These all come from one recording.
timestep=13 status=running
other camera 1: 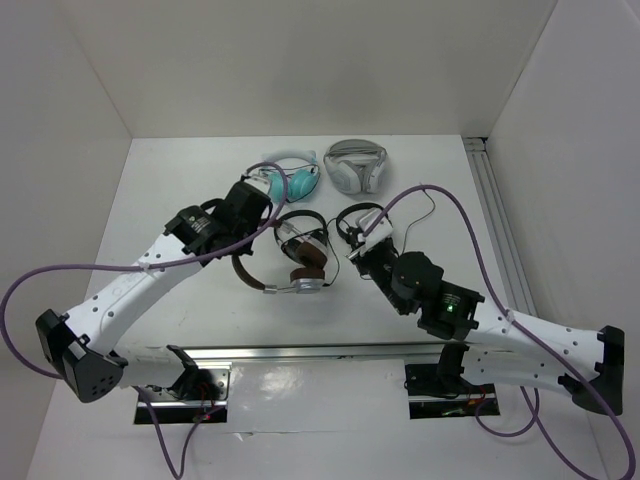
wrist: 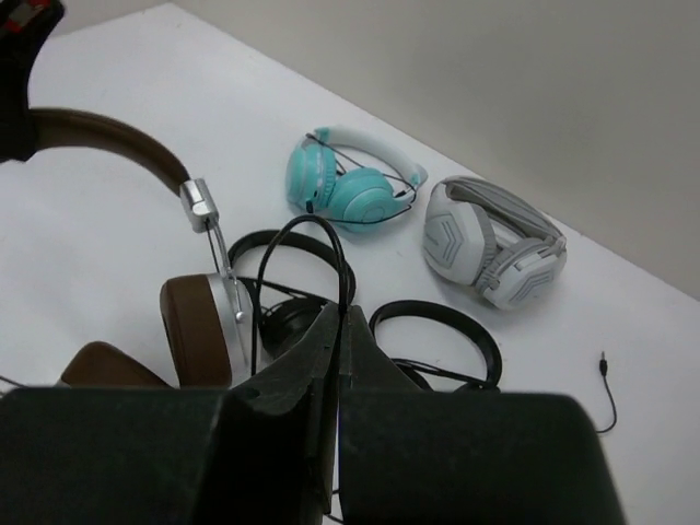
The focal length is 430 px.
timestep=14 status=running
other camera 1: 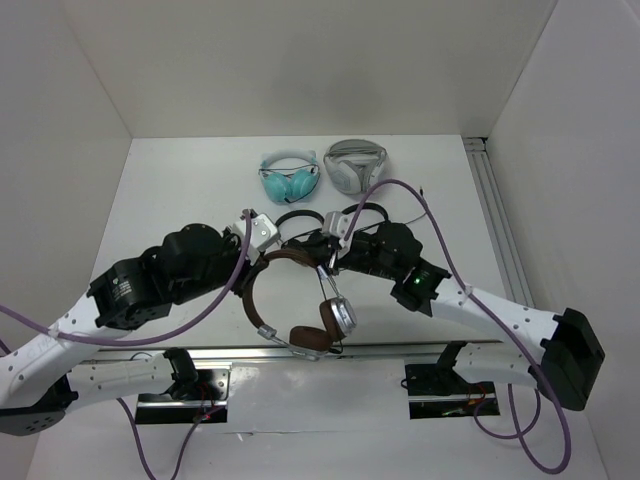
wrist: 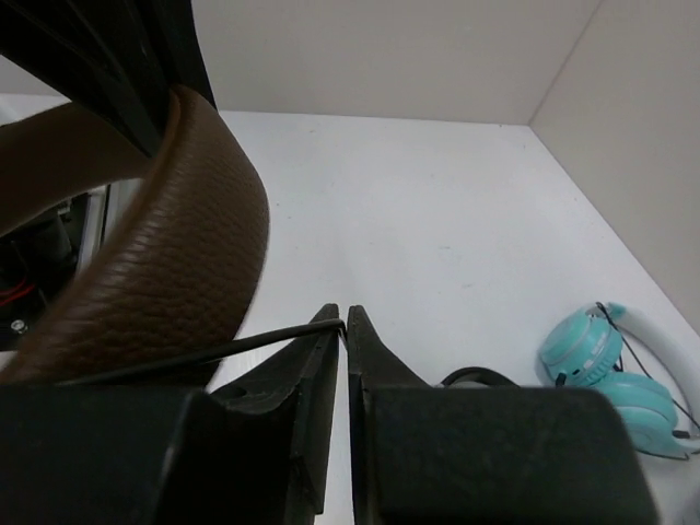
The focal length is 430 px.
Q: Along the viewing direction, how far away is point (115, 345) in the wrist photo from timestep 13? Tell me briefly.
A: 40.7 centimeters.
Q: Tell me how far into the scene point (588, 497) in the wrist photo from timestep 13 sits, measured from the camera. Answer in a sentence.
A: I'd say 2.9 centimeters.
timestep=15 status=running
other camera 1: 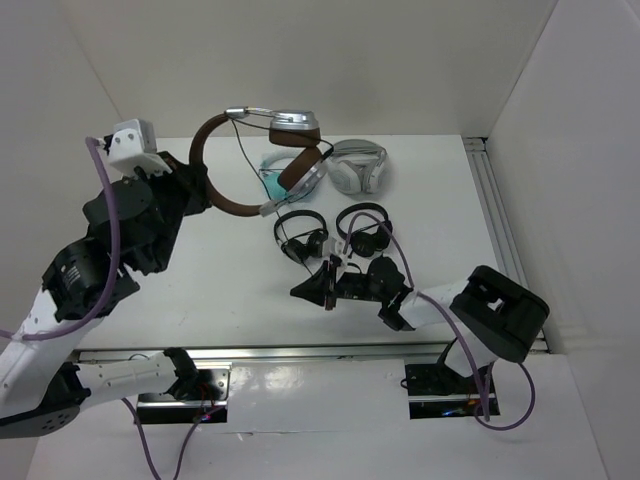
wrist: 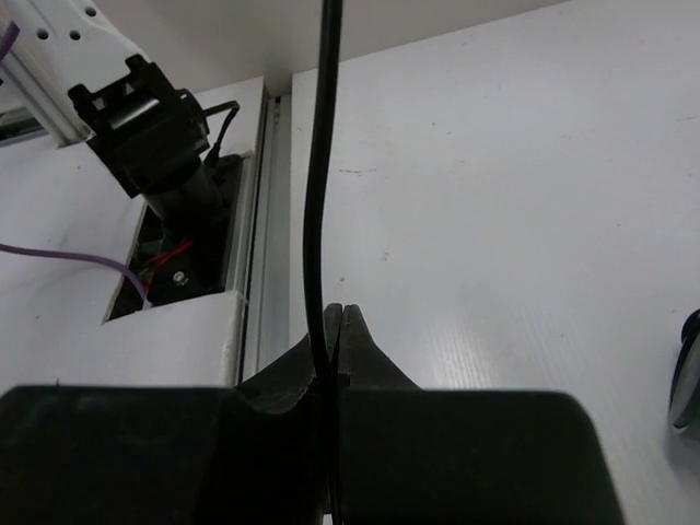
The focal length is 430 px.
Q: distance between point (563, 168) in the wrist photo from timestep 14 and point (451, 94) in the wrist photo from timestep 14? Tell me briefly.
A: Estimated: 24.7 centimeters.
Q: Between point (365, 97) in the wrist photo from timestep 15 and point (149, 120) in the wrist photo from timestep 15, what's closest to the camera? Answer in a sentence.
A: It's point (149, 120) in the wrist photo from timestep 15.
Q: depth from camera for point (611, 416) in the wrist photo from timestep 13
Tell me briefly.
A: Approximately 49.3 centimeters.
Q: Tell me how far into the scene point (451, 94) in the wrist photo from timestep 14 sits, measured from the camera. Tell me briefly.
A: About 75.7 centimeters from the camera.
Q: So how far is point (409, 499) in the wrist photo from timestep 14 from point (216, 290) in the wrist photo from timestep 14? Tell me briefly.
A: Around 6.0 centimeters, point to point.
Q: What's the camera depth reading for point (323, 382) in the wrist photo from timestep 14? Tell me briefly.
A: Around 8.2 centimeters.
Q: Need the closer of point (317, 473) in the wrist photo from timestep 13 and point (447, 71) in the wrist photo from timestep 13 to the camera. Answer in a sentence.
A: Point (317, 473) in the wrist photo from timestep 13 is nearer the lens.
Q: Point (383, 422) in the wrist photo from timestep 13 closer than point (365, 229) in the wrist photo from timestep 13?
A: Yes.
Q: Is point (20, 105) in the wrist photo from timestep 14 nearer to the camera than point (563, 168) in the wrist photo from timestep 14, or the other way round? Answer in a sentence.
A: Point (20, 105) in the wrist photo from timestep 14 is nearer the lens.
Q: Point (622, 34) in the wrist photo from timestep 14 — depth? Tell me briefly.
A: Roughly 65.2 centimeters from the viewpoint.
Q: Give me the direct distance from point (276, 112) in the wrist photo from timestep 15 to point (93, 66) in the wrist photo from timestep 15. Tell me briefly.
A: Estimated: 30.4 centimeters.
